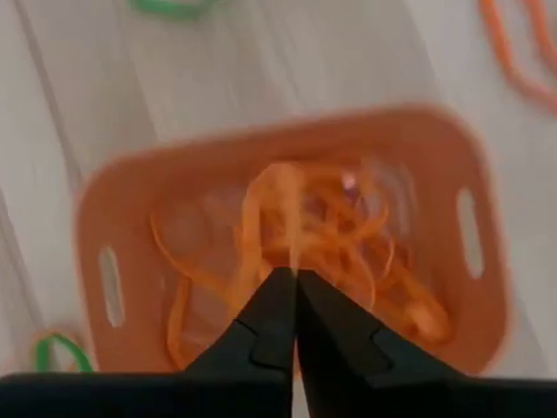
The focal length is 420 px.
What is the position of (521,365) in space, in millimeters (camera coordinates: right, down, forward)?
(115, 74, 204)

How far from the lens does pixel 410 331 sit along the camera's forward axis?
0.176m

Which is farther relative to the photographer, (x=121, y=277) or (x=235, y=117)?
(x=235, y=117)

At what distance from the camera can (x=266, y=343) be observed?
66 mm

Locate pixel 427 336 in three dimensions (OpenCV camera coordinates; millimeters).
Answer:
(59, 51, 170)

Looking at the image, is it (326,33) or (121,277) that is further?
(326,33)

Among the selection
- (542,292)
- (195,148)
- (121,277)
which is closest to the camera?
(195,148)

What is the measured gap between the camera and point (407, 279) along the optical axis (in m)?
0.194

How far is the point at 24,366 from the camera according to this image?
0.221 metres

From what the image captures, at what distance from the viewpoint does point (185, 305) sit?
0.208m

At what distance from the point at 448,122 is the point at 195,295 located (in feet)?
0.456

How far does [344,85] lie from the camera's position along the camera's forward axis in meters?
0.211

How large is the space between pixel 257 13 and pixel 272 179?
8.9cm

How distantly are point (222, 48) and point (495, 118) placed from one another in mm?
138

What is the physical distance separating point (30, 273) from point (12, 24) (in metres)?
0.137

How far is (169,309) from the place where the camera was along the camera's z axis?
0.673 feet

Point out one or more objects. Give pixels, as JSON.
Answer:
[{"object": "orange band", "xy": [277, 223]}]

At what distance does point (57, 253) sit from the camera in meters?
0.220
